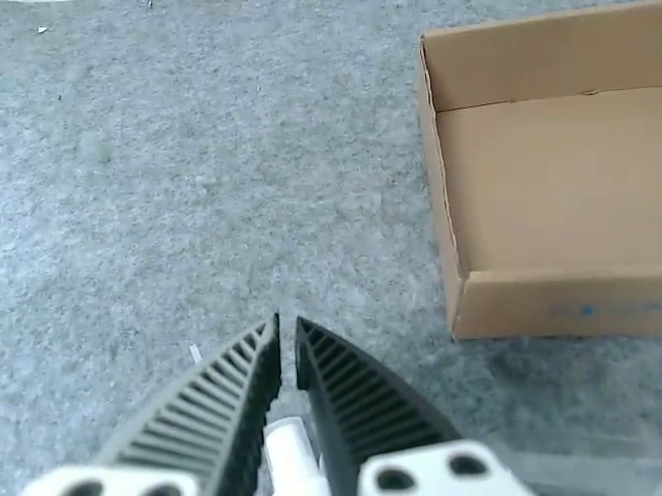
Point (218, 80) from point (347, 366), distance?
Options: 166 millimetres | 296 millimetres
296 millimetres
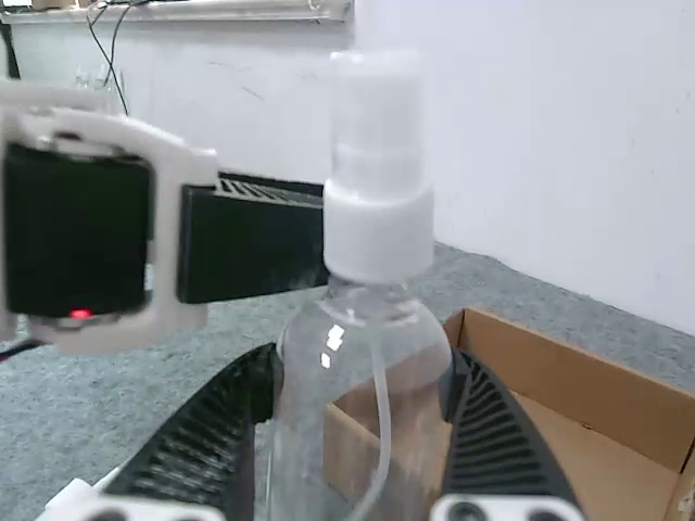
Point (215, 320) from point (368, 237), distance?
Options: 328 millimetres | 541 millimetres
328 millimetres
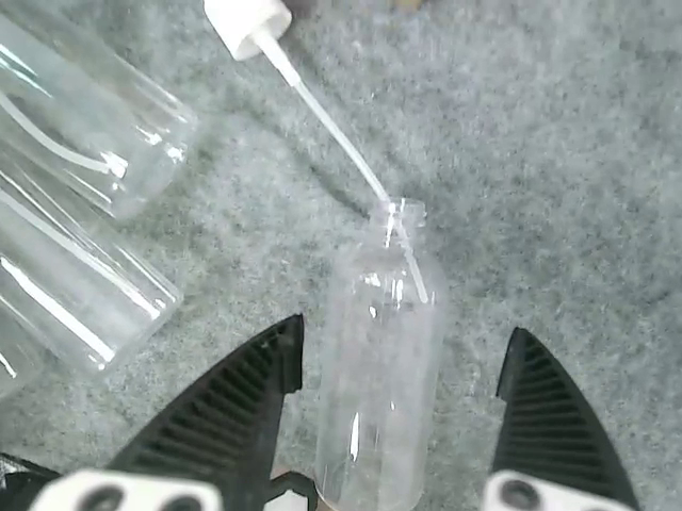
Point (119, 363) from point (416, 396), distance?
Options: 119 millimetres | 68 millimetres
119 millimetres
